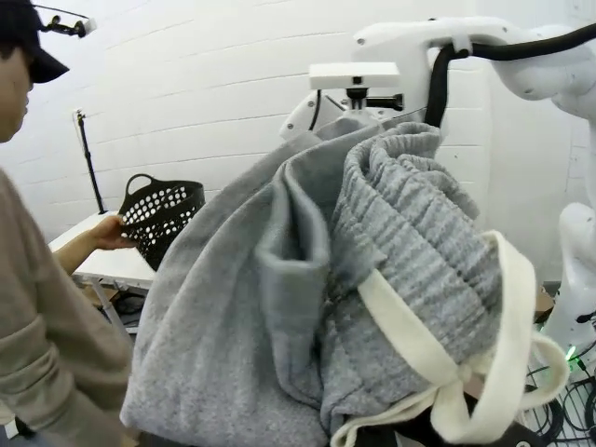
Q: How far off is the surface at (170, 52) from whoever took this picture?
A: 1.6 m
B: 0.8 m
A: A
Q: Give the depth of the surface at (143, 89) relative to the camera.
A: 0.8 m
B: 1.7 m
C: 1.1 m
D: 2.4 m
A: B
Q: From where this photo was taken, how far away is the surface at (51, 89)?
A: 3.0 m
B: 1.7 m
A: B
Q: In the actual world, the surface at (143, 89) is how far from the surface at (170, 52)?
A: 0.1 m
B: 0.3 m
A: B
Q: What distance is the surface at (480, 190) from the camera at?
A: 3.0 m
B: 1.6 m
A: B
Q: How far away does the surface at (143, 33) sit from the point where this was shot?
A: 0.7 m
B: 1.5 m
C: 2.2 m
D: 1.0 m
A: B
